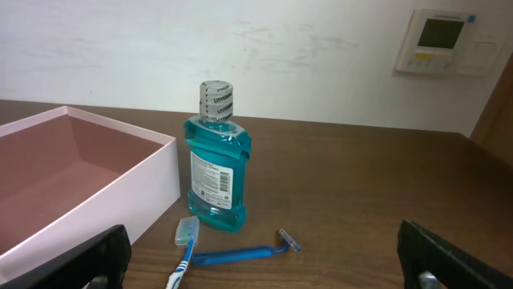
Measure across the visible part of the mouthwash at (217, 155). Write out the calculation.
True size ~ 6.6 cm
Opposite edges: (190, 157), (250, 154)
Apparent size = sqrt((250 - 190)**2 + (157 - 154)**2) = 60 px
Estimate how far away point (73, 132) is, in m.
0.38
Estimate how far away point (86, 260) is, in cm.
7.2
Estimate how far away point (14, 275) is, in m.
0.17
